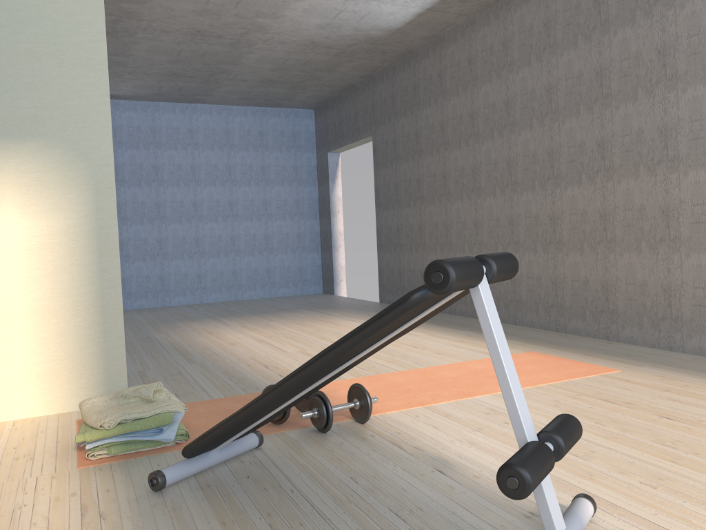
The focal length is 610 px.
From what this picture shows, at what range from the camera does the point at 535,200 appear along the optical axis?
4939mm

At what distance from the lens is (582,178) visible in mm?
4474

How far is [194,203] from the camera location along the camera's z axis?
334 inches

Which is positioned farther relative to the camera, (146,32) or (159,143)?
(159,143)

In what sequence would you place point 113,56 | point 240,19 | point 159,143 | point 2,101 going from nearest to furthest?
point 2,101 < point 240,19 < point 113,56 < point 159,143

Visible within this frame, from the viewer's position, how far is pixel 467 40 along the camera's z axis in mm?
5642

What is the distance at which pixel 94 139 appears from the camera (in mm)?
3101

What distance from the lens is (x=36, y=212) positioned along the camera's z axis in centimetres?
300

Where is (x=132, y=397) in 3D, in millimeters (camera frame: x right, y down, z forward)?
(-929, 558, 2570)

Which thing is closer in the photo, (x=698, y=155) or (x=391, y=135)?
(x=698, y=155)

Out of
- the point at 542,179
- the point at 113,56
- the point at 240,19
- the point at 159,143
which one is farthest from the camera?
the point at 159,143

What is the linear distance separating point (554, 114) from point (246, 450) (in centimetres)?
358

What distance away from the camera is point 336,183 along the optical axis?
886 cm

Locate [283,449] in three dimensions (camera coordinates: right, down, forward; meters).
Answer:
(-0.27, 0.72, 2.38)

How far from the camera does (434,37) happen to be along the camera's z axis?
20.0 feet

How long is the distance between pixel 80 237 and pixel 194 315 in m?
4.15

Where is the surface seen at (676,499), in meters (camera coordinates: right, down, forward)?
(0.95, 0.69, 1.79)

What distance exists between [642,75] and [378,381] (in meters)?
2.61

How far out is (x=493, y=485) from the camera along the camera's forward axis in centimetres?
195

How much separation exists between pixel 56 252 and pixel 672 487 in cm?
282

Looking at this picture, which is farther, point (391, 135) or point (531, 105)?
point (391, 135)

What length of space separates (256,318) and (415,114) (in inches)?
109

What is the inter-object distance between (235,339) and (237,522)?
11.4 feet
